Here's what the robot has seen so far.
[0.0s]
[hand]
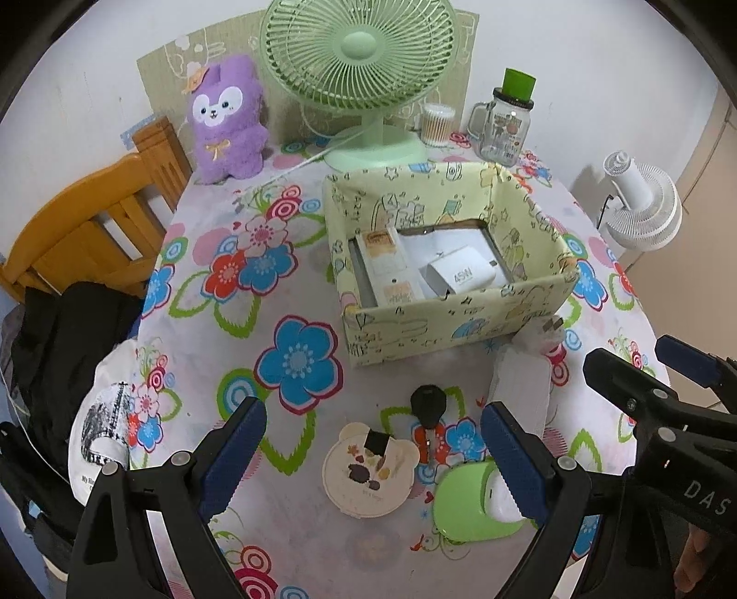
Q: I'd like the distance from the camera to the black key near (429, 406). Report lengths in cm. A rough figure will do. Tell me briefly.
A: I'd estimate 24 cm.
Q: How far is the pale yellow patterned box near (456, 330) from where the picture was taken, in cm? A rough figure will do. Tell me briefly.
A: 22 cm from the camera.
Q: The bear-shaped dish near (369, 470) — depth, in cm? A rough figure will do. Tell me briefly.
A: 21 cm, roughly.
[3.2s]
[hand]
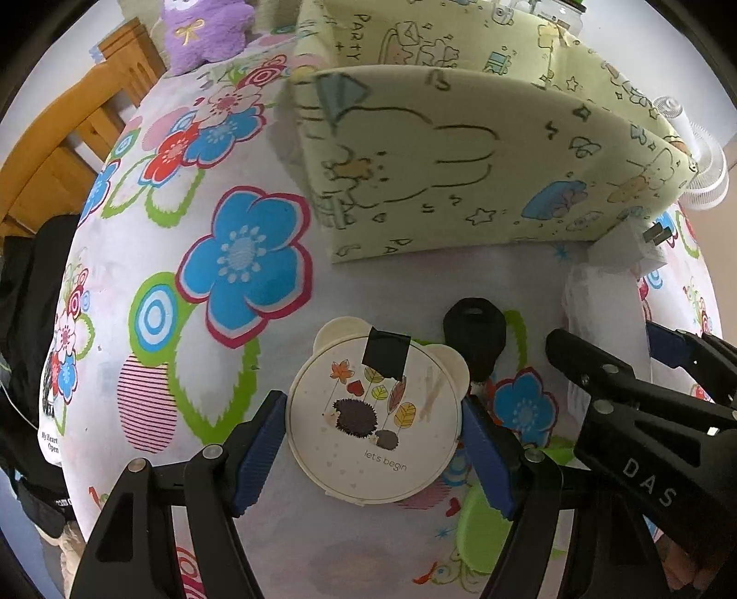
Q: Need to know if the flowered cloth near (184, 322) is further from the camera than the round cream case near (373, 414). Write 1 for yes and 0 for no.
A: 1
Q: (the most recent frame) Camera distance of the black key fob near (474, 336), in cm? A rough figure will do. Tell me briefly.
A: 13 cm or so.
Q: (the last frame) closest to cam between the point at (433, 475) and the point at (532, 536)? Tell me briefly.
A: Going with the point at (532, 536).
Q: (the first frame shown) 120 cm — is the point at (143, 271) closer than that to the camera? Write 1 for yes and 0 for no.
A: 1
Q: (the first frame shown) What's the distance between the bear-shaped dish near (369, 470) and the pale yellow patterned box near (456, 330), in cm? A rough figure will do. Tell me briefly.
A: 13 cm
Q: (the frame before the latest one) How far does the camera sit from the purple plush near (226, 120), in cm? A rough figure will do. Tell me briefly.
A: 31 cm.
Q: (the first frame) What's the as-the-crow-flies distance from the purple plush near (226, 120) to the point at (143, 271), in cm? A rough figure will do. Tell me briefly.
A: About 52 cm apart.
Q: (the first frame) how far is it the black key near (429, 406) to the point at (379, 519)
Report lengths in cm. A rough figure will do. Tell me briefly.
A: Around 11 cm, point to point.
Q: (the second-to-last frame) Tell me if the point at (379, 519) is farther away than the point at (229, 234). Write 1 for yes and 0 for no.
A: 0
